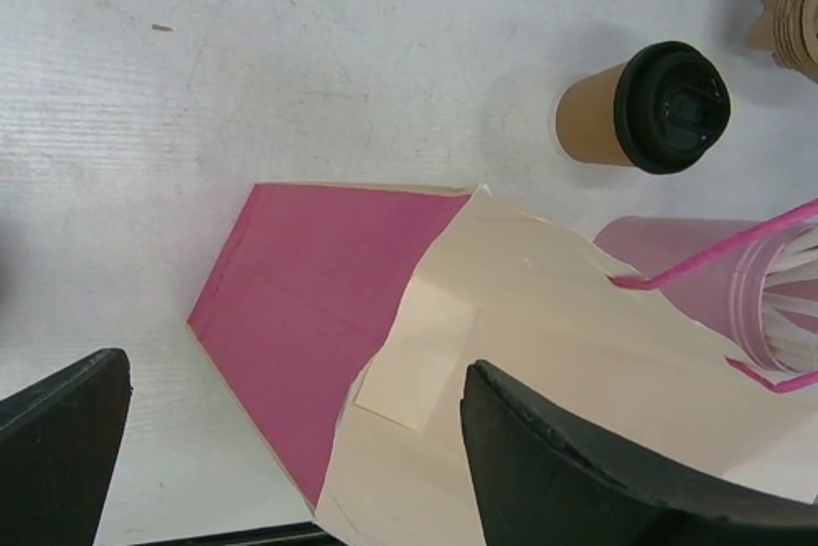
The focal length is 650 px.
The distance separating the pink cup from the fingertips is 39.8 cm.
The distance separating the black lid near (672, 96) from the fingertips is 40.0 cm.
